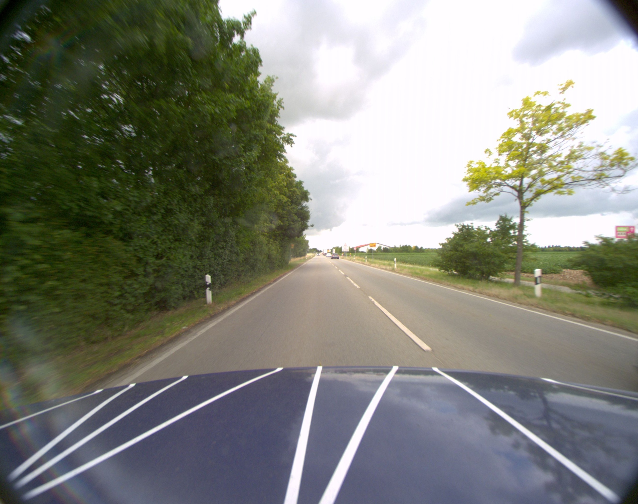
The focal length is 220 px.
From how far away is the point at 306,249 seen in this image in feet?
189

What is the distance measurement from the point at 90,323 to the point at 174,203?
10.0 feet

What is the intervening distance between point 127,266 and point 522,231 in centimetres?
1240

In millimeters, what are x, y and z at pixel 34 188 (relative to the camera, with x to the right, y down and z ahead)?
(-3731, -855, 2925)

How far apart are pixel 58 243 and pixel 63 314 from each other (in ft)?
3.78

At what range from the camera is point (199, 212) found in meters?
6.55

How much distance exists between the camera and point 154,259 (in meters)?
5.35

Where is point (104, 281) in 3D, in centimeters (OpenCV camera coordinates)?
(-404, 50, 420)

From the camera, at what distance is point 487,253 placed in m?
10.0

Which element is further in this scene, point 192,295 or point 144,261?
point 192,295

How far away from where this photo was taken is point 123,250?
187 inches

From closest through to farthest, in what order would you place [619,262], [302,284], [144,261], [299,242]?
1. [144,261]
2. [619,262]
3. [302,284]
4. [299,242]

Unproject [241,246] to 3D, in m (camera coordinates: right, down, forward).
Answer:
(-3.59, -0.36, 10.15)

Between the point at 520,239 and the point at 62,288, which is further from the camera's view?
the point at 520,239

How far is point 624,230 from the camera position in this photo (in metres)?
10.0

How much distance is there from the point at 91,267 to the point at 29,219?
1133mm

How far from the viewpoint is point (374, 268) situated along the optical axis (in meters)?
23.3

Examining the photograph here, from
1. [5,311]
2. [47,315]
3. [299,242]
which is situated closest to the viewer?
[5,311]

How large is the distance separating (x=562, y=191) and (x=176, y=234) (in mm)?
12272

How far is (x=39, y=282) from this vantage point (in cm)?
322

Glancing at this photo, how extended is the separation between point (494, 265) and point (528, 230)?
1796mm

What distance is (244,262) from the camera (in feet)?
38.7

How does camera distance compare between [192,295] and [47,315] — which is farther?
[192,295]
